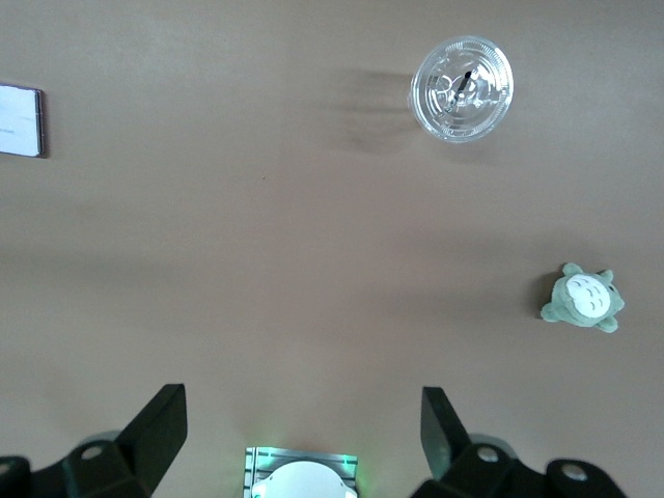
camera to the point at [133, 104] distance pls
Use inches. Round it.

It's about 21 in away.

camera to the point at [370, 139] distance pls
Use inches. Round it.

It's about 21 in away.

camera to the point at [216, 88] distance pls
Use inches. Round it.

It's about 21 in away.

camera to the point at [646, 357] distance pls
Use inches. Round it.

It's about 25 in away.

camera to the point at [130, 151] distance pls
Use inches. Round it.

It's about 21 in away.

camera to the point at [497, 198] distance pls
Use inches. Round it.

It's about 22 in away.

